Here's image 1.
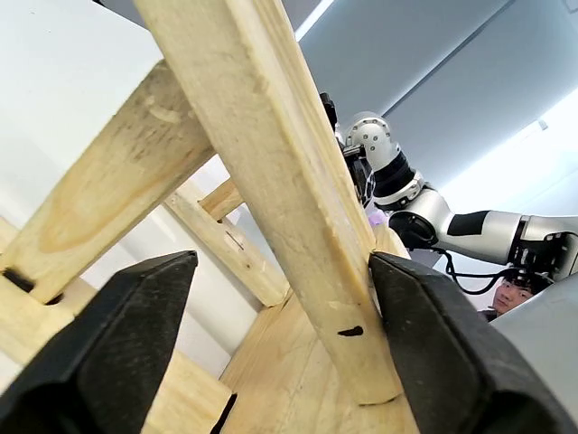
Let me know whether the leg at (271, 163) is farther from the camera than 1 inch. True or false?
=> true
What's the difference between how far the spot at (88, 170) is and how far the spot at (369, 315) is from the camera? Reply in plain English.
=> Depth difference is 0.8 inches.
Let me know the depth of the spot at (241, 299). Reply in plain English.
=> 10.6 inches from the camera.
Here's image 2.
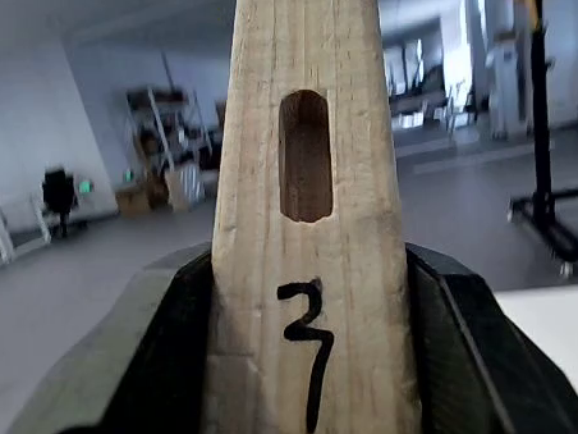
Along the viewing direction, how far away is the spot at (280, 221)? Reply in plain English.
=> The camera is 3.2 inches from the spot at (280, 221).
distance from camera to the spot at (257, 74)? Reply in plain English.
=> 3.8 inches, roughly.
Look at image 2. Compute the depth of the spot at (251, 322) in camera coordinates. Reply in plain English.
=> About 2.9 inches from the camera.
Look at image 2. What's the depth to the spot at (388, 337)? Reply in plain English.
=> I'd estimate 2.8 inches.
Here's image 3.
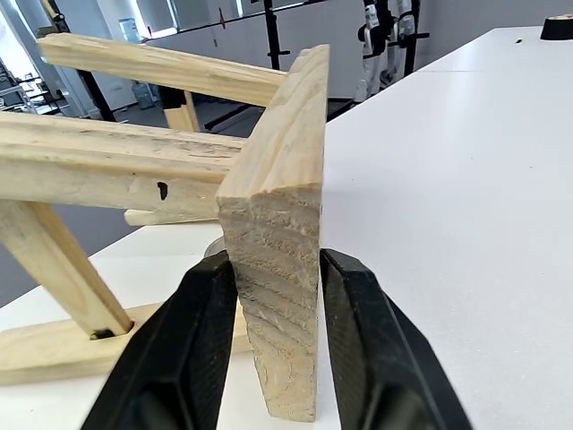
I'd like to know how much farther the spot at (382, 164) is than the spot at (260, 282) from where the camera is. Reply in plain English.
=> The gap is 10.4 inches.
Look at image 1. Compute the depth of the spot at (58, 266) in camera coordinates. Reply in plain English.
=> The camera is 4.6 inches from the spot at (58, 266).
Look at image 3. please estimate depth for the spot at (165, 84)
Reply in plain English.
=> Approximately 9.0 inches.
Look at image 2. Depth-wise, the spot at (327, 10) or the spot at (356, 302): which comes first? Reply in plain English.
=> The closer one is the spot at (356, 302).
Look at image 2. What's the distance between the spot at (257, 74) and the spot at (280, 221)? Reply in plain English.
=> About 1.6 inches.
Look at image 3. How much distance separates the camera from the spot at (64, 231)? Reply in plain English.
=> Approximately 5.2 inches.
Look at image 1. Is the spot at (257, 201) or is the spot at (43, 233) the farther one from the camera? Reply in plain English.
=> The spot at (43, 233), by depth.
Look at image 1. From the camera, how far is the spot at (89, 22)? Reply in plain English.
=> I'd estimate 14.4 inches.
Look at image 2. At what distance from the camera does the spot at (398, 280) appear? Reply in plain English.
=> Its depth is about 2.9 inches.
